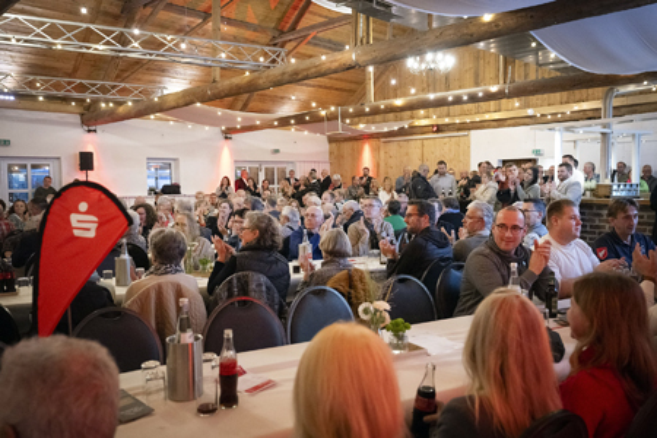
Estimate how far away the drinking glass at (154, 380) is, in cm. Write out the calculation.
Opposite edges: (152, 360), (157, 404)
Real size ~ 17.1 cm
Apparent size = sqrt((157 - 152)**2 + (404 - 360)**2) = 44 px
Focal length ~ 520 px
Distance = focal length * real size / apparent size = 520 * 17.1 / 44 = 202.1 cm
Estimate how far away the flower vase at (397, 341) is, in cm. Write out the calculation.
Opposite edges: (399, 332), (399, 353)
Real size ~ 9.5 cm
Apparent size = 353 - 332 = 21 px
Distance = focal length * real size / apparent size = 520 * 9.5 / 21 = 235.2 cm
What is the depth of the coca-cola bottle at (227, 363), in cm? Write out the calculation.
Opposite edges: (228, 328), (228, 408)
Real size ~ 28.4 cm
Apparent size = 408 - 328 = 80 px
Distance = focal length * real size / apparent size = 520 * 28.4 / 80 = 184.6 cm
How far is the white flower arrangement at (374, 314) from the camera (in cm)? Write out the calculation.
Opposite edges: (358, 315), (389, 316)
Real size ~ 14.5 cm
Apparent size = sqrt((389 - 358)**2 + (316 - 315)**2) = 31 px
Distance = focal length * real size / apparent size = 520 * 14.5 / 31 = 243.2 cm
